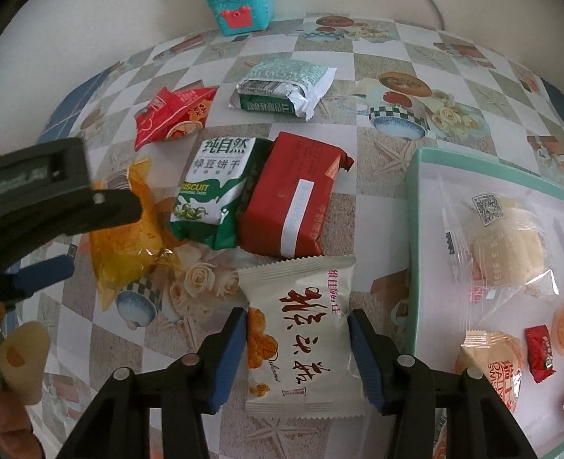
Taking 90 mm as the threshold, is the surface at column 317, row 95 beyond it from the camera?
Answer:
Yes.
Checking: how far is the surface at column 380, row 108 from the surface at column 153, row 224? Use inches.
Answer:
It's about 7.7 in.
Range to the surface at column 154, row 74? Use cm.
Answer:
That's 26.7 cm.
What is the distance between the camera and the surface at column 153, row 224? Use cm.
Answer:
Its depth is about 14.4 cm.
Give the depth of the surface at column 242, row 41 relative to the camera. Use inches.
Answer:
It's 10.0 in away.
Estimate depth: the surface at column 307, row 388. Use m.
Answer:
Somewhere near 0.104 m.
